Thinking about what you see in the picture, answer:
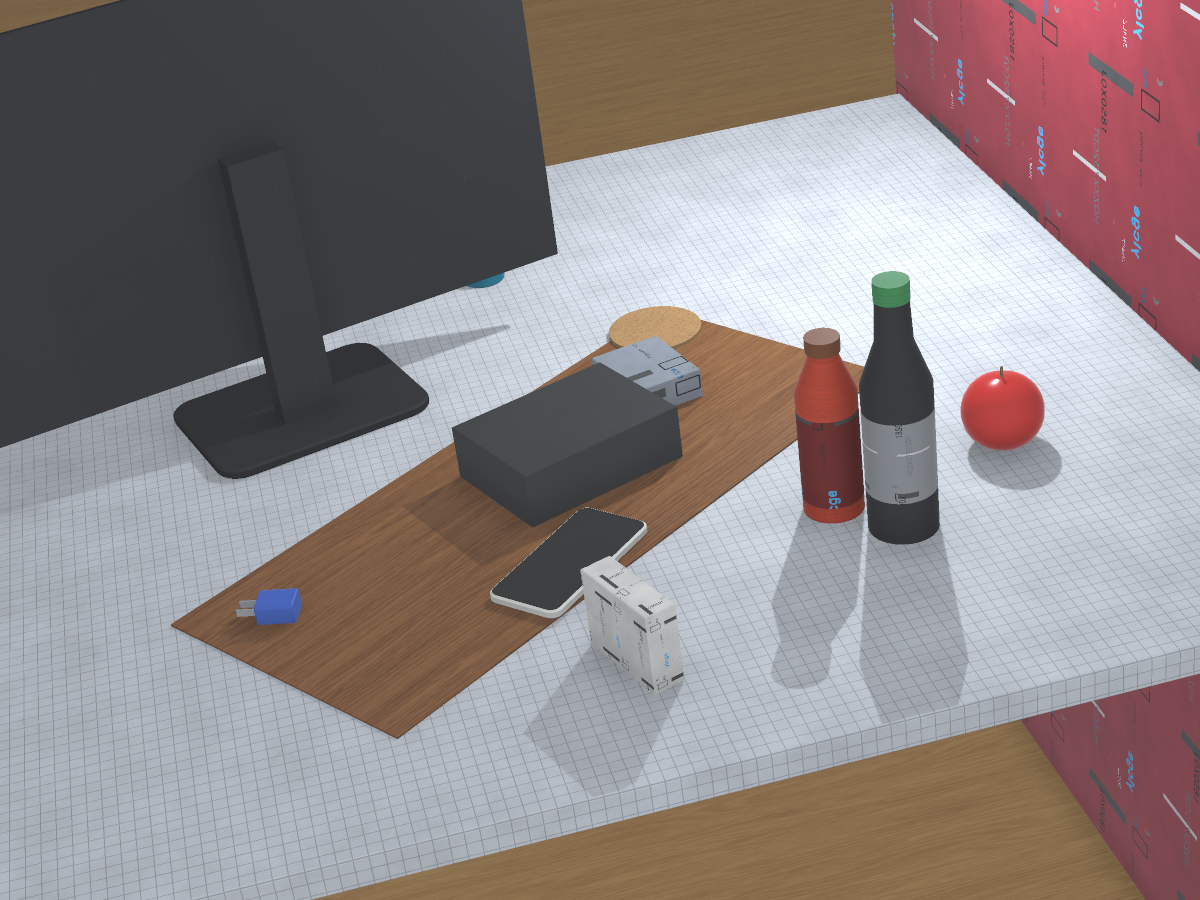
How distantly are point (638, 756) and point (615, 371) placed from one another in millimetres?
498

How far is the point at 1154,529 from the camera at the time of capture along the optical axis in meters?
1.74

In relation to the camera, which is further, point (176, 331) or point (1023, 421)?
point (176, 331)

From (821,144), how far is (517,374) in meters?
0.60

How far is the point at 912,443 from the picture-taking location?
1714 millimetres

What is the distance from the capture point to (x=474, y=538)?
184.6cm

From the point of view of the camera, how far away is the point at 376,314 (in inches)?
81.79

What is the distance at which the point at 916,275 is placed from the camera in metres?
2.18

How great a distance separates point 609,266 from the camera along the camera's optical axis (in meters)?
2.28

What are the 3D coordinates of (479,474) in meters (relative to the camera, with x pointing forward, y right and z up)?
(1.900, -0.108, -0.022)

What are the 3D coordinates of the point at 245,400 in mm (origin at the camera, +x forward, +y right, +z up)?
(2098, -351, 49)

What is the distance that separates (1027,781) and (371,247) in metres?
1.10

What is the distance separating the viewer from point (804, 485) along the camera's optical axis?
180.1cm

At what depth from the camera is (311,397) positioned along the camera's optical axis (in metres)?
2.05

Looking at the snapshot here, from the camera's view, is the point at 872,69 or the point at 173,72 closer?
the point at 173,72

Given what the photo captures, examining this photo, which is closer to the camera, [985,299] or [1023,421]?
[1023,421]

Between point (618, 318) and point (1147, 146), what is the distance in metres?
0.55
